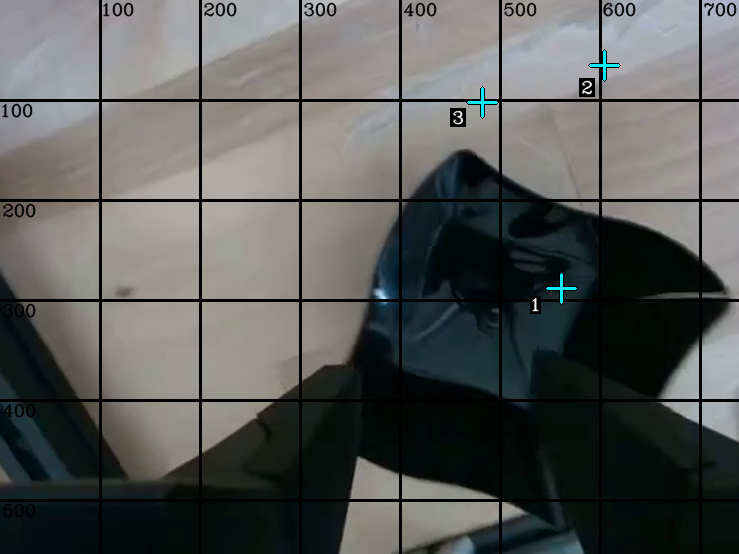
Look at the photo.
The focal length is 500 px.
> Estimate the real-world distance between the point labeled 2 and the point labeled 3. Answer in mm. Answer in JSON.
{"estimate_mm": 37}
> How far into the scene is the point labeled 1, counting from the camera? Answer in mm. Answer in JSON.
{"estimate_mm": 141}
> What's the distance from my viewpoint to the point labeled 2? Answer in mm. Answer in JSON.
{"estimate_mm": 145}
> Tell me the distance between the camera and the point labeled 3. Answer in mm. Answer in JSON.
{"estimate_mm": 152}
